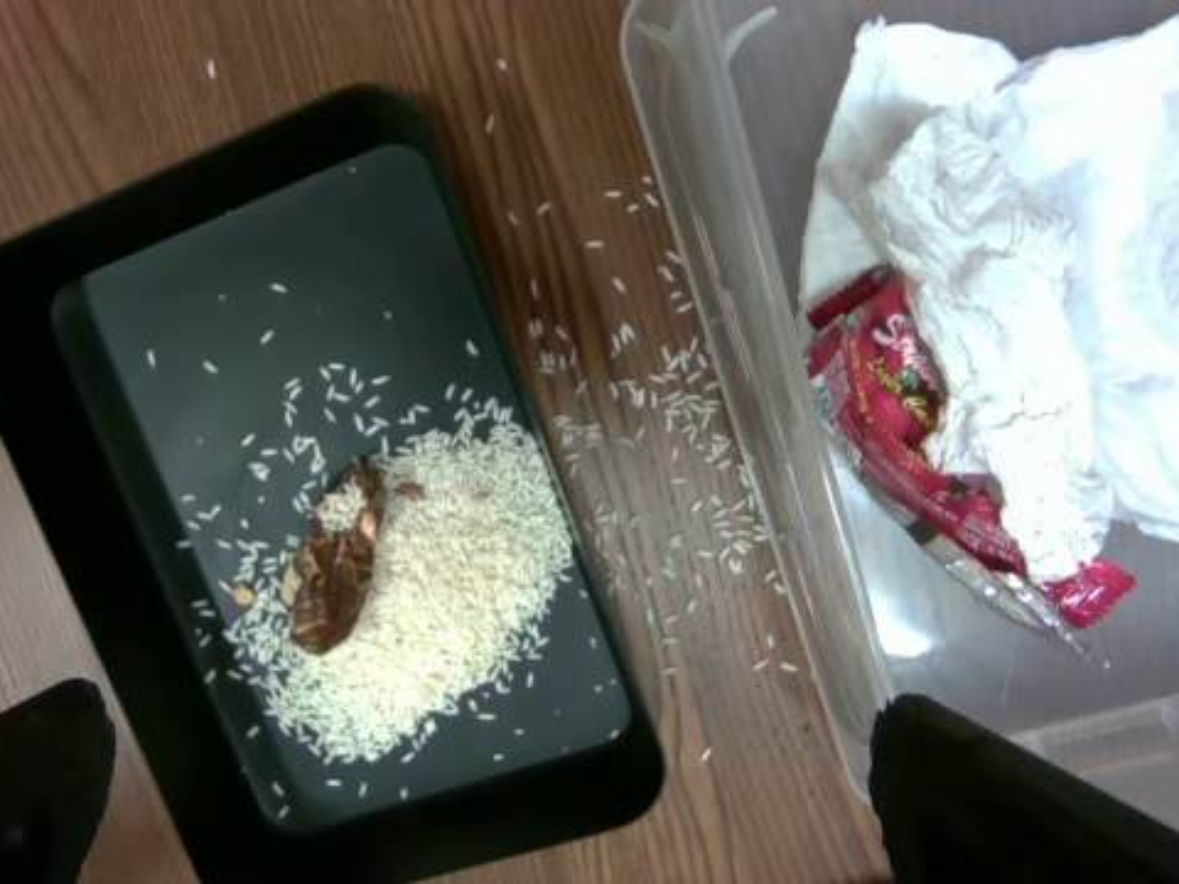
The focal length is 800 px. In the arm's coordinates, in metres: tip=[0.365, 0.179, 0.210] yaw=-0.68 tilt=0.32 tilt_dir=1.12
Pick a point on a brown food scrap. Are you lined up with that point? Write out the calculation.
Brown food scrap: at (332, 568)
Where the gripper would land: (538, 456)
Gap right in the picture: about -0.075 m
Gap up in the picture: about -0.040 m
Picture right, in the arm's axes = (cos(yaw), sin(yaw)) = (cos(-0.68), sin(-0.68)) = (0.778, -0.629)
Picture up, in the arm's axes = (-sin(yaw), cos(yaw)) = (0.629, 0.778)
Move = gap right * picture right + gap up * picture up = -0.075 * (0.778, -0.629) + (-0.040) * (0.629, 0.778) = (-0.084, 0.016) m
Goal = tip + move = (0.365, 0.179) + (-0.084, 0.016) = (0.281, 0.195) m
Distance to move = sqrt((-0.084)^2 + 0.016^2) = 0.086 m
Lined up (within 0.02 m)? 0.086 >= 0.02, so no
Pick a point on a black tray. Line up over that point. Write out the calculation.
Black tray: at (310, 209)
Where the gripper would land: (538, 456)
Gap right in the picture: about -0.086 m
Gap up in the picture: about 0.092 m
Picture right, in the arm's axes = (cos(yaw), sin(yaw)) = (cos(-0.68), sin(-0.68)) = (0.778, -0.629)
Picture up, in the arm's axes = (-sin(yaw), cos(yaw)) = (0.629, 0.778)
Move = gap right * picture right + gap up * picture up = -0.086 * (0.778, -0.629) + 0.092 * (0.629, 0.778) = (-0.009, 0.126) m
Goal = tip + move = (0.365, 0.179) + (-0.009, 0.126) = (0.356, 0.305) m
Distance to move = sqrt((-0.009)^2 + 0.126^2) = 0.126 m
Lined up already (within 0.02 m)? 0.126 >= 0.02, so no
